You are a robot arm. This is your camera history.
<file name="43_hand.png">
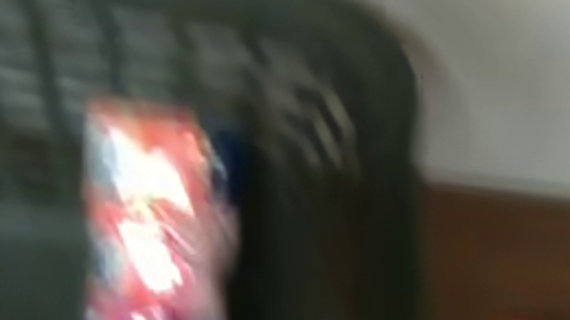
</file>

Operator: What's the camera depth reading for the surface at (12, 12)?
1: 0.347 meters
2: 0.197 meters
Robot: 1
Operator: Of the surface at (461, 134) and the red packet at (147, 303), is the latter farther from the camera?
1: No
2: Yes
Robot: 1
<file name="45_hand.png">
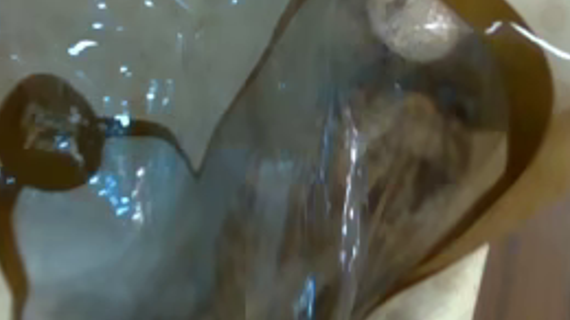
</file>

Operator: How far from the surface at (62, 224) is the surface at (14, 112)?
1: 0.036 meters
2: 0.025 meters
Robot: 2
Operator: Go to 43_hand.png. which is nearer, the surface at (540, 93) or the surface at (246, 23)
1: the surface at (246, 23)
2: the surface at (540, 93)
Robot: 1
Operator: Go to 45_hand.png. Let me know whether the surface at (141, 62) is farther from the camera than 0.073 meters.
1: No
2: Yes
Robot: 2
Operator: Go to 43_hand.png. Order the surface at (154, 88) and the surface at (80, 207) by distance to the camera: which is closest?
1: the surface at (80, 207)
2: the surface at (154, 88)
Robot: 2
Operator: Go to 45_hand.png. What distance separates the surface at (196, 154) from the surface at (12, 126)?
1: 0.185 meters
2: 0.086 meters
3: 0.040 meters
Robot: 3
